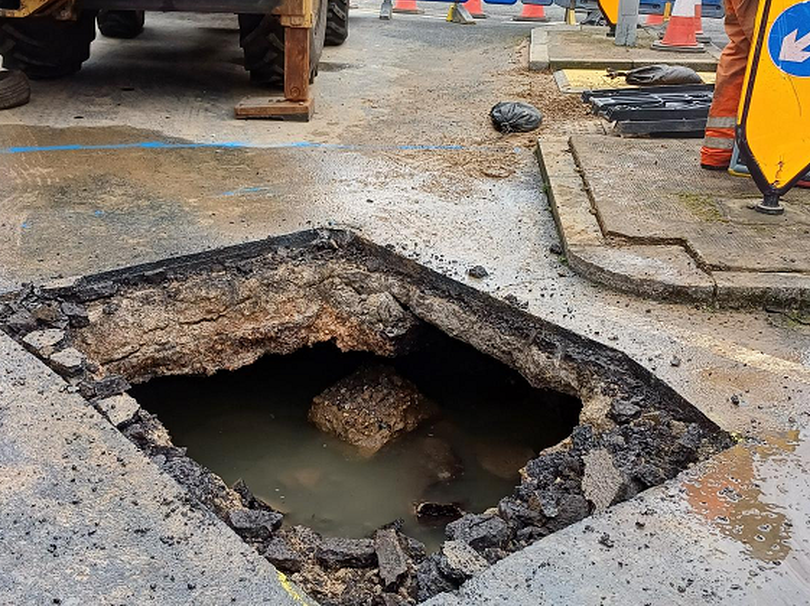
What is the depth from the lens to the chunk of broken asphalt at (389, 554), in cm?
227.9
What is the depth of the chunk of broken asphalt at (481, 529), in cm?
234.4
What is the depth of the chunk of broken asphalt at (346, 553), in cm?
232.4
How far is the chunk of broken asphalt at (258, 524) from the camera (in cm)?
231.8
